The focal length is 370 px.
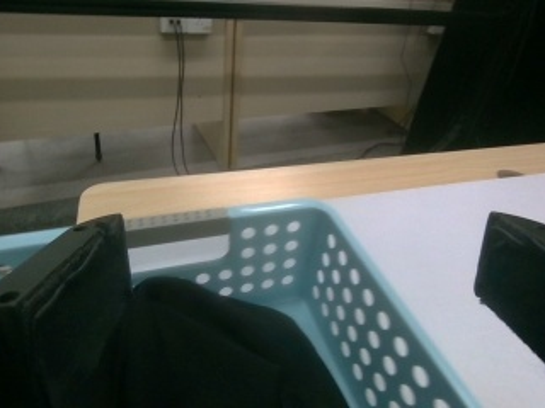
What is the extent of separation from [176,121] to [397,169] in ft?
3.531

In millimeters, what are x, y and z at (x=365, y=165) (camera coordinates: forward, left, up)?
(494, -123, 51)

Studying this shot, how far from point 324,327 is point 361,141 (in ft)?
5.949

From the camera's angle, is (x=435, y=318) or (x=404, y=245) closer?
(x=435, y=318)

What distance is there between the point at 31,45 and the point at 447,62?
1.381 meters

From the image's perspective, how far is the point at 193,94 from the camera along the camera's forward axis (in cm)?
135.7

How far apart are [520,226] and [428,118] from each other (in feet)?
5.215

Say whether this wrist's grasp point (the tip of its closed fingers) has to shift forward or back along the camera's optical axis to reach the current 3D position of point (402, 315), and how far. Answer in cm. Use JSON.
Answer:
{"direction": "forward", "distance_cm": 5.6}

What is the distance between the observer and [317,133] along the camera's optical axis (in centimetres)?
197.5

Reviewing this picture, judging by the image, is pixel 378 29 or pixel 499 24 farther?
pixel 378 29

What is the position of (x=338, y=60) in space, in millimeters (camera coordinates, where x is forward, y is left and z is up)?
(1535, -271, 597)

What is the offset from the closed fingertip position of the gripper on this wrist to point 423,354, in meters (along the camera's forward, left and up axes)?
(0.045, -0.057, -0.057)

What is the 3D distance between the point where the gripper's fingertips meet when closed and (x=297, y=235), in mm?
127

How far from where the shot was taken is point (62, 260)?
69 mm

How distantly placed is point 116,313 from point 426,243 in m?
0.318

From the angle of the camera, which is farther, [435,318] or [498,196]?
[498,196]

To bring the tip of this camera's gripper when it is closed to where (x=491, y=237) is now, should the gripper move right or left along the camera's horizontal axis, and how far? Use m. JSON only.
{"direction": "right", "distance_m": 0.041}

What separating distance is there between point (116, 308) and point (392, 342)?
0.453 feet

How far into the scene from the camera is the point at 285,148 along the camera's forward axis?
180.7 centimetres

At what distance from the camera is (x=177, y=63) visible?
1.266 metres

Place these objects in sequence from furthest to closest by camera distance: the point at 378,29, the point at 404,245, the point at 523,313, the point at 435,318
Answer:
the point at 378,29
the point at 404,245
the point at 435,318
the point at 523,313

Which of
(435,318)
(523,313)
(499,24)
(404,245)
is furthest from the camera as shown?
(499,24)

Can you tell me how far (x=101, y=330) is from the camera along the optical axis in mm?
78

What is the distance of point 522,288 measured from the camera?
3.00 inches

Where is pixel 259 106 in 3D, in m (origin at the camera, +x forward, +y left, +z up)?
(1.516, 0.053, 0.402)

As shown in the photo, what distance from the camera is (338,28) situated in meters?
1.448

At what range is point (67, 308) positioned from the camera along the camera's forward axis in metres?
0.067
